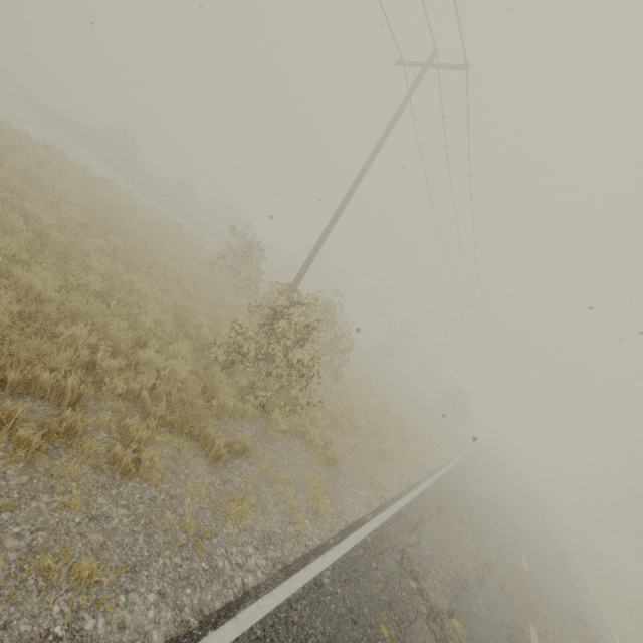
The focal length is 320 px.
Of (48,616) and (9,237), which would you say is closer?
(48,616)

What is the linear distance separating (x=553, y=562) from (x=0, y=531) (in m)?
18.6

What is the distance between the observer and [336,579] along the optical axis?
484 centimetres

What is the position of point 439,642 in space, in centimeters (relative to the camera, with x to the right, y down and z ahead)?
(187, 509, 509)

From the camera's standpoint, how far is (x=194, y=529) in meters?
4.02

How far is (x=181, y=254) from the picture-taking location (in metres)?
14.2

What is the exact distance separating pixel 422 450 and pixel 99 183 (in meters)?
18.9

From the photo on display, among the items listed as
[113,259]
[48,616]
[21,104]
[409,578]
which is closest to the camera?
[48,616]

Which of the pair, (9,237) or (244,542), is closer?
(244,542)

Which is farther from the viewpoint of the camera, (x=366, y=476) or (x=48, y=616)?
(x=366, y=476)

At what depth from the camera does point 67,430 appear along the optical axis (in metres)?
3.99

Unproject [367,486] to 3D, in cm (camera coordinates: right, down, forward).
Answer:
(117, 424, 825)

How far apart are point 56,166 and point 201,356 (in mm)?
10629

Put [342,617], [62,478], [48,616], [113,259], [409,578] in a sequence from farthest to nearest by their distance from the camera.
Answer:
[113,259]
[409,578]
[342,617]
[62,478]
[48,616]

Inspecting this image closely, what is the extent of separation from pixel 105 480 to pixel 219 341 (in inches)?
160

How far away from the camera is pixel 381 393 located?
18.4 meters

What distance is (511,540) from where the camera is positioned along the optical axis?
12.2 meters

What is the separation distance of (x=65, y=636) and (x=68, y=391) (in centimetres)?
267

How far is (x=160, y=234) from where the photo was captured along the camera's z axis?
45.8 ft

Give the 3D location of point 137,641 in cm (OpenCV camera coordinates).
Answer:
(-164, 285, 287)
